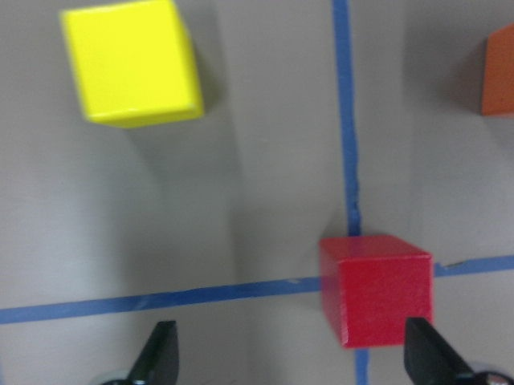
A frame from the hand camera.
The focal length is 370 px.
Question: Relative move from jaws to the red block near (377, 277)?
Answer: 4.0 centimetres to the right; 2.0 centimetres up; 0.8 centimetres forward

